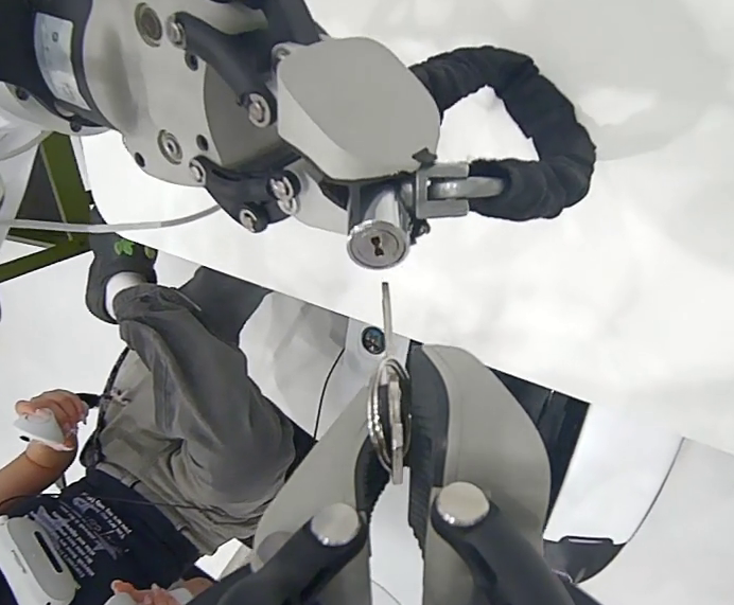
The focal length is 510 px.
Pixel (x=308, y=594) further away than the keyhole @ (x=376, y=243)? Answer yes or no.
No.
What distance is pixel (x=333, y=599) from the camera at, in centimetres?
Approx. 7.3 cm.
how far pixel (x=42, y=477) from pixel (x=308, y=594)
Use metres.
Approx. 1.007 m.
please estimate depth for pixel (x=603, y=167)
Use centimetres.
Approx. 36.4 cm.
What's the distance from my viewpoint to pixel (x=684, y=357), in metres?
Approx. 0.375 m.
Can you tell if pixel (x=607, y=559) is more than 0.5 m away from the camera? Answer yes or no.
Yes.
